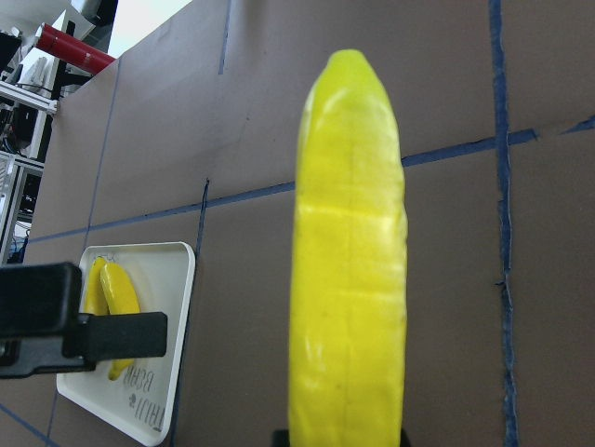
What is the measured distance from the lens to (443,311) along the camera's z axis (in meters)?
0.340

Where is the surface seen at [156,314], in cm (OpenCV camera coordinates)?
(-8.7, 5.7, 26.4)

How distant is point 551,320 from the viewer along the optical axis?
28.9 cm

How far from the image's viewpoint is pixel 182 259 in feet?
2.000

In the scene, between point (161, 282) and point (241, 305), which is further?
point (161, 282)

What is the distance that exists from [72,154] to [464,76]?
970 millimetres

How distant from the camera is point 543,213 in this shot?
306 mm

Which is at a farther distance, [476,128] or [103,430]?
[103,430]

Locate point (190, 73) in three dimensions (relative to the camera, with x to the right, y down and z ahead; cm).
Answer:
(-18.2, -25.0, 72.2)

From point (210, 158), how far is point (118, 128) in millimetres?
372

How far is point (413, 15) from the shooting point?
42.6cm

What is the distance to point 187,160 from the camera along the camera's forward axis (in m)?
0.666

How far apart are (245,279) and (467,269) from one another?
26.4 centimetres

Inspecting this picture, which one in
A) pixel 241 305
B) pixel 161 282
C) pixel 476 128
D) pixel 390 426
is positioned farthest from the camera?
pixel 161 282

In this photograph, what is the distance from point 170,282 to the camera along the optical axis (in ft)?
2.026

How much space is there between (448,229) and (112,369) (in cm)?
53.6

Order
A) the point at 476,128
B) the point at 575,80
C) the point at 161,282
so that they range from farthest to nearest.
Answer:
the point at 161,282, the point at 476,128, the point at 575,80

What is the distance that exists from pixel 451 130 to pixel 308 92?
197 mm

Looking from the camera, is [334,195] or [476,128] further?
[476,128]

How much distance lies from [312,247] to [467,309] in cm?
25.7

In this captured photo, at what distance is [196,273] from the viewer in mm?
583

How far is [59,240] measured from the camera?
975 millimetres

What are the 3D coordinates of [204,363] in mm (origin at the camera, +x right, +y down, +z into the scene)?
(-116, 174, 529)
